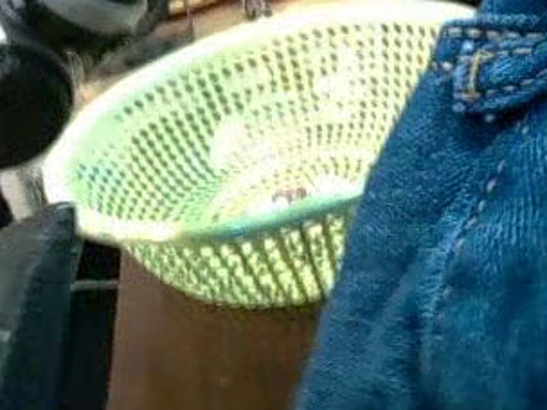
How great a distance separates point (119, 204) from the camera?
510 millimetres

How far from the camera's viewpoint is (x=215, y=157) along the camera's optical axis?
0.61 m

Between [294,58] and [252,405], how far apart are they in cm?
31.4

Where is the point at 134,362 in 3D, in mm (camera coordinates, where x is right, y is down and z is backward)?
(-87, 95, -451)

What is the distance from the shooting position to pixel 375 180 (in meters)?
0.16

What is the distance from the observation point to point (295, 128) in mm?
620

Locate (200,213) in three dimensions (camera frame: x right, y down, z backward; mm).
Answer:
(-62, 5, -603)

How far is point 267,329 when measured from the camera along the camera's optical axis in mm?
435

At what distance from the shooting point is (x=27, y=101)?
25.5 cm

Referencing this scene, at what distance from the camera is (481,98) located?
5.38 inches

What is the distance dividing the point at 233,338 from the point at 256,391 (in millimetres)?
50

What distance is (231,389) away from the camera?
40.2cm

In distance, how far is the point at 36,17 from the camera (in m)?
0.25

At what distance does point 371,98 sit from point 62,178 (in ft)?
0.87

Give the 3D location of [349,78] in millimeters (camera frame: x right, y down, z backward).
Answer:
(61, -105, -593)
